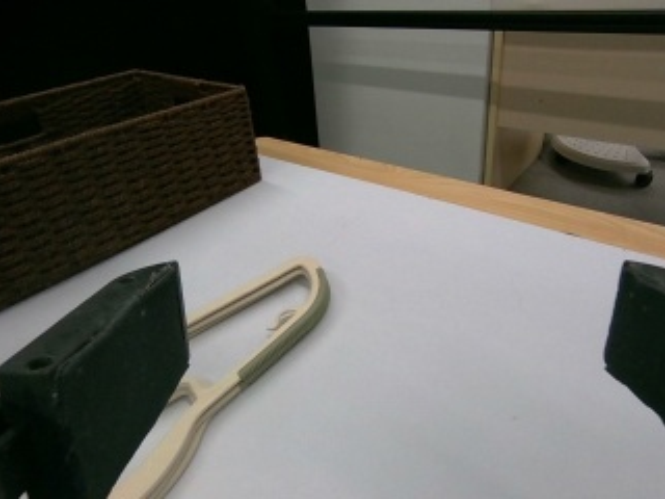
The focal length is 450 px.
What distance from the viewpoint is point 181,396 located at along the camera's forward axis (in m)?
0.31

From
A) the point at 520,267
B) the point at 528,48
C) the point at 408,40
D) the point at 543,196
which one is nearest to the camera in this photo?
the point at 520,267

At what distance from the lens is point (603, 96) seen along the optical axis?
4.071 ft

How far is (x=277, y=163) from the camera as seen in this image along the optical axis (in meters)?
0.64

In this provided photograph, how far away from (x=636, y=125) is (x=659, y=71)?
148 millimetres

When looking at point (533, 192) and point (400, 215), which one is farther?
point (533, 192)

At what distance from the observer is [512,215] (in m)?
0.49

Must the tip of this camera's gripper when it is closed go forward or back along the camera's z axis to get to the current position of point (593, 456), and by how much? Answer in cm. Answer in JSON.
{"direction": "forward", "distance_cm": 12.7}

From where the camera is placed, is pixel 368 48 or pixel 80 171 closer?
pixel 80 171

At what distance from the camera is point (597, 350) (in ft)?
0.98

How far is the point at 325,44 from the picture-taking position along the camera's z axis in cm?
167.4

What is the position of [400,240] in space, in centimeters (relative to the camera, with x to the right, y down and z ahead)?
(6.7, -0.9, 44.1)

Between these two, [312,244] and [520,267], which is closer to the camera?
[520,267]

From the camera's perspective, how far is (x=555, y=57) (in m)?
1.27

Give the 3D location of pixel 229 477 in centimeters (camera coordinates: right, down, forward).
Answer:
(-5.8, 12.9, 25.8)

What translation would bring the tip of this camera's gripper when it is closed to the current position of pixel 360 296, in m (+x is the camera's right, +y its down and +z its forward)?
(0.009, 0.033, 0.266)

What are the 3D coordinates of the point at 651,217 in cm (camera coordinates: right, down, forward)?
(107.8, -10.9, 146.5)

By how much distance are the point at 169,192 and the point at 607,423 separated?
0.45 metres

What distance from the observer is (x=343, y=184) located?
563 millimetres

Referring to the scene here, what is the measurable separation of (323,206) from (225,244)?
0.384 ft

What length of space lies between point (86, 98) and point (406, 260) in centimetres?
52.5

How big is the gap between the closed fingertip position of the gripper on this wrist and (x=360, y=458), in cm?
18.4

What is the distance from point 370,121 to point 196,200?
1301mm

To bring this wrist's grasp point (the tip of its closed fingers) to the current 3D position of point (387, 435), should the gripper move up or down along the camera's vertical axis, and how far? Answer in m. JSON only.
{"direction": "down", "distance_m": 0.104}

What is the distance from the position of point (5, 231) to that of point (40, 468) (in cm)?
41.2

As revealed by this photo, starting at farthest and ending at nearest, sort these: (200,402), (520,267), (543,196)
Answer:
(543,196) → (520,267) → (200,402)

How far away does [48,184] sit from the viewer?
1.343 ft
